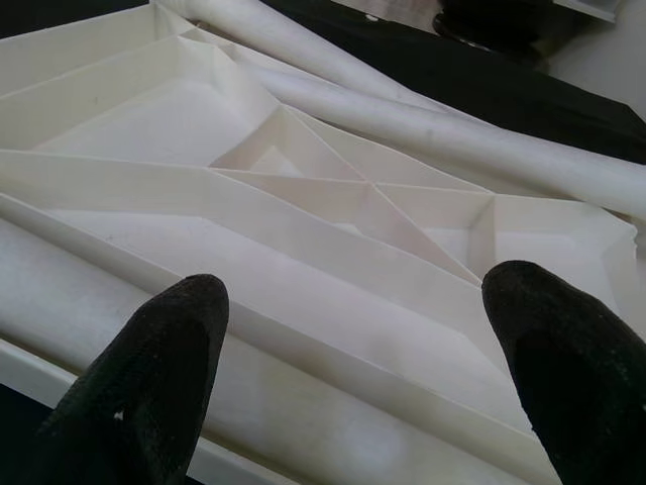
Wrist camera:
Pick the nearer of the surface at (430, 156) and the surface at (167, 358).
surface at (167, 358)
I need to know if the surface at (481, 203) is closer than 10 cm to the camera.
nope
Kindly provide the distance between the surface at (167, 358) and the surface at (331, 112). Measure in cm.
30.2
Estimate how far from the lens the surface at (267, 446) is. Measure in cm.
14.3
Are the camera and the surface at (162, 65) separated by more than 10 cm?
yep
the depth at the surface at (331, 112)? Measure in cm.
34.0
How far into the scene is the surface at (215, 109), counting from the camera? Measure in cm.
33.1
